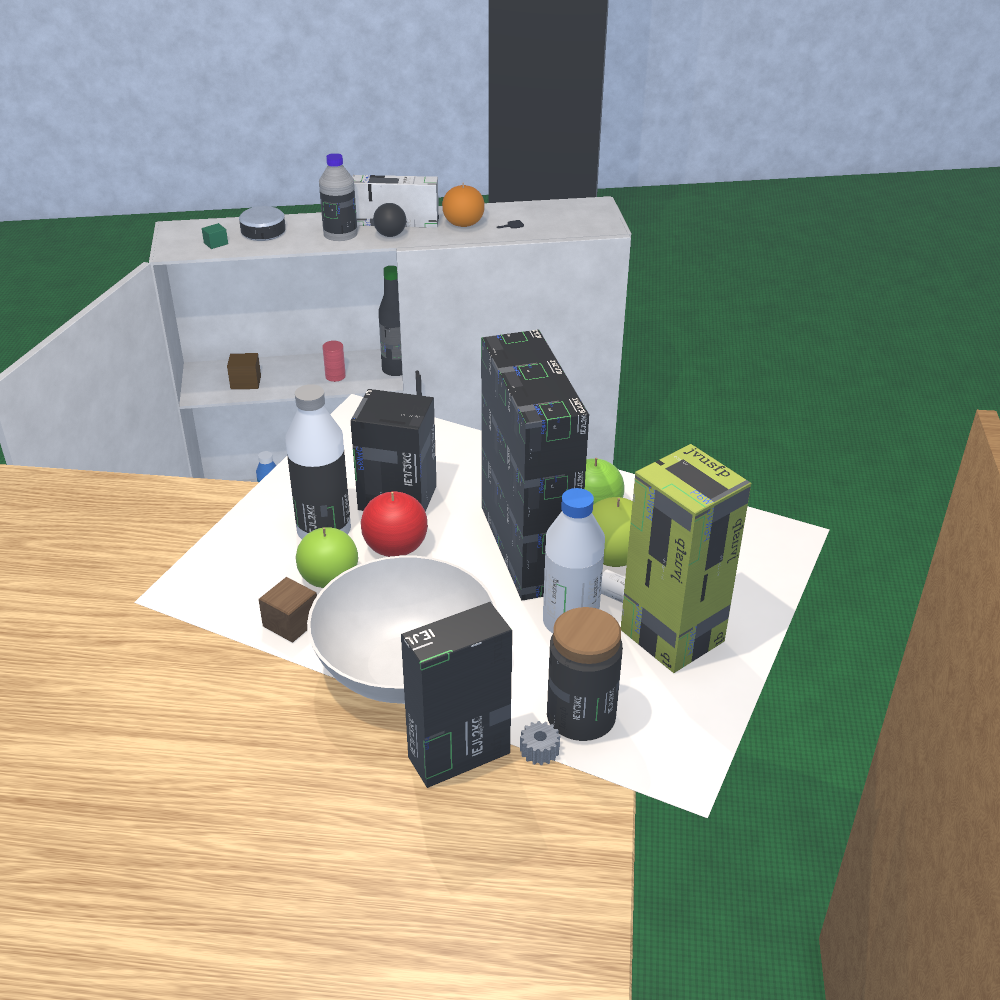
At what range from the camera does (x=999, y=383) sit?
314.5cm

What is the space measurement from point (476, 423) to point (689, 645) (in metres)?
1.428

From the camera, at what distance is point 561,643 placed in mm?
1073

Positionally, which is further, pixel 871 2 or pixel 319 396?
pixel 871 2

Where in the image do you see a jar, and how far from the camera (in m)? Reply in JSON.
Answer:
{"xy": [584, 673], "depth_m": 1.074}

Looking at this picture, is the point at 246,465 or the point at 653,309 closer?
the point at 246,465

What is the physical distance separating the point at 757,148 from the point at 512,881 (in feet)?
11.363

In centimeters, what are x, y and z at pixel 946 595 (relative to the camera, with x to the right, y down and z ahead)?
(49.1, 10.5, 135.6)

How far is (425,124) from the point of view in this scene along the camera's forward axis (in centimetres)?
383.3

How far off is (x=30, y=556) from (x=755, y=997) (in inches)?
48.09

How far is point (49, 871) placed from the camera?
40.29 inches

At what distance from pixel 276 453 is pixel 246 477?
95mm

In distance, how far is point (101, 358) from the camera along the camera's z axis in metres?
2.186

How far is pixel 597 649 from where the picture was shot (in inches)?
41.95

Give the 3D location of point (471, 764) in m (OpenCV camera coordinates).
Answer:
(-0.026, 0.237, 1.104)

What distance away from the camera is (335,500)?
132.2cm

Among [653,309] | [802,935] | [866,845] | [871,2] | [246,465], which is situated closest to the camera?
[866,845]

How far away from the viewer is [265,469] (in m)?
2.648
